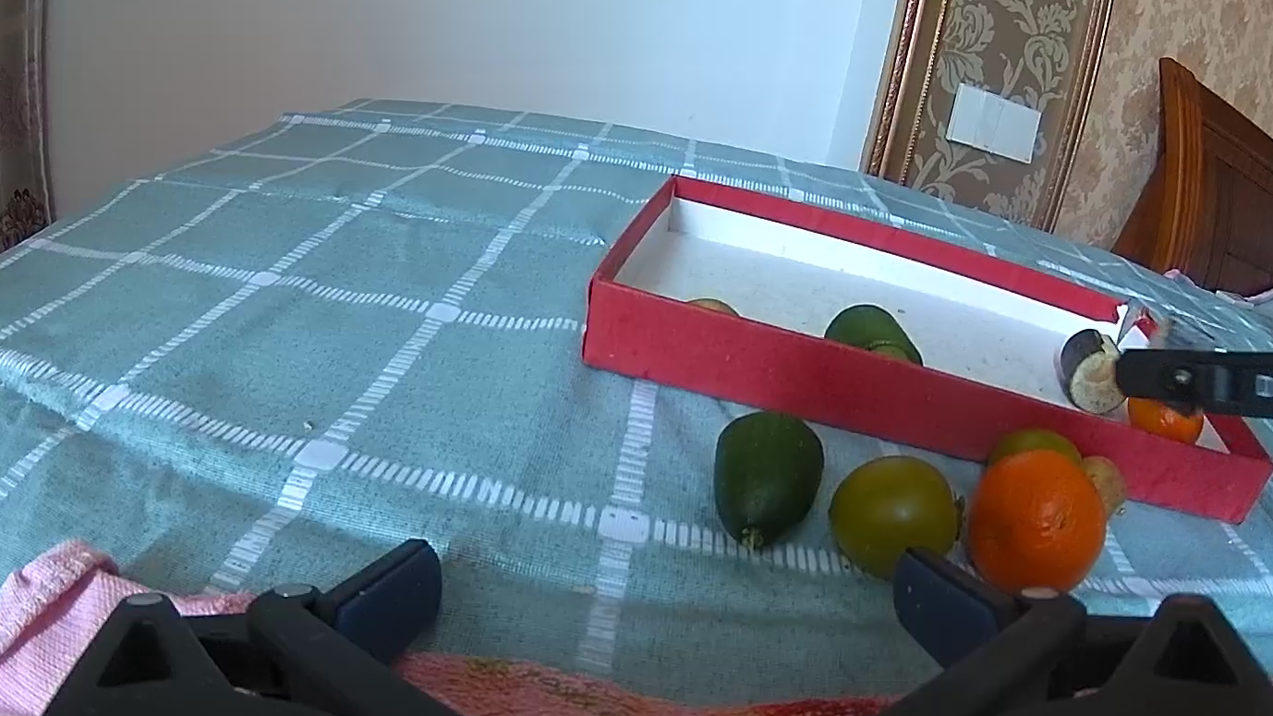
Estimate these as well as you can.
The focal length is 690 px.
The gripper is over the orange at pixel x=1038, y=522 and must go to the green fruit at pixel x=771, y=459. Which way across the image should it move, right or left?

Left.

To tow the orange at pixel x=1038, y=522 farther from the green fruit at pixel x=771, y=459, which way should the robot drag it, left or right?

Right.

